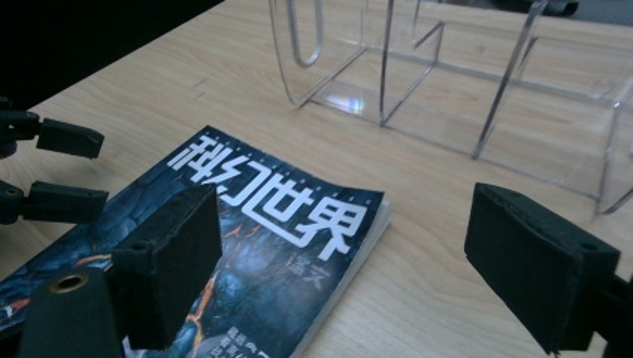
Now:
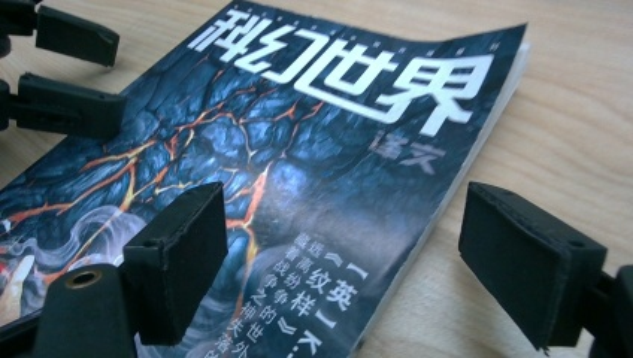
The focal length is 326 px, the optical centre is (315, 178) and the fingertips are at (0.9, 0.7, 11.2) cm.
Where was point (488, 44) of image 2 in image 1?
[365, 199]
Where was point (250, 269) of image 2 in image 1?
[195, 352]
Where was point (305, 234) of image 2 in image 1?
[235, 328]
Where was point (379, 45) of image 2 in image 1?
[304, 182]
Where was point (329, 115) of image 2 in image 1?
[262, 236]
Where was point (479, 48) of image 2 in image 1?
[361, 200]
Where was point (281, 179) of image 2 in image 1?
[224, 285]
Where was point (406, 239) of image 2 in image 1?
[297, 335]
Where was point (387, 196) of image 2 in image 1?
[290, 303]
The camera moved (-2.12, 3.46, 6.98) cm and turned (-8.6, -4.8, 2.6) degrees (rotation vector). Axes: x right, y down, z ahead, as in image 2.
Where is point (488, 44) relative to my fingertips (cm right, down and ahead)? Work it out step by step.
Same point in image 1: (365, 199)
Lens distortion: small
Without the rotation = (365, 199) rotated by (8.6, 4.8, -2.6) degrees = (393, 147)
Shift in y = 147 − 44 = 103 px
Pixels from centre = 147 − 178 = -31 px
Depth = (focal length × move down − pixels from centre × move ahead) / shift = (326 × 3.46 − (-31) × 6.98) / 103 = (1127.96 − (-216.38)) / 103 = 1344.34 / 103 = 13.1 cm
Right of the camera = (x − centre x) × depth / focal length = (488 − 315) × 13.1 / 326 = 7.0 cm
Down from the camera = (y − centre y) × depth / focal length = (44 − 178) × 13.1 / 326 = -5.4 cm
From the fingertips = (right, down, depth) − fingertips = (7.0, -5.4, 13.1) − (0.9, 0.7, 11.2) = (6.1, -6.1, 1.9) cm
Between the fingers? no
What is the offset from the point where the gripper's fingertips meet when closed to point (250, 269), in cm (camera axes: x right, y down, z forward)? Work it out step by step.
Same point in image 1: (195, 352)
Lens distortion: small, but the point shifts too little to triangulate reliably
Estimated depth ≈ 11.2 cm
Right of the camera = (x − centre x) × depth / focal length = (250 − 315) × 11.2 / 326 = -2.2 cm
Down from the camera = (y − centre y) × depth / focal length = (269 − 178) × 11.2 / 326 = 3.1 cm
From the fingertips = (right, down, depth) − fingertips = (-2.2, 3.1, 11.2) − (0.9, 0.7, 11.2) = (-3.1, 2.4, 0.0) cm
Between the fingers? no
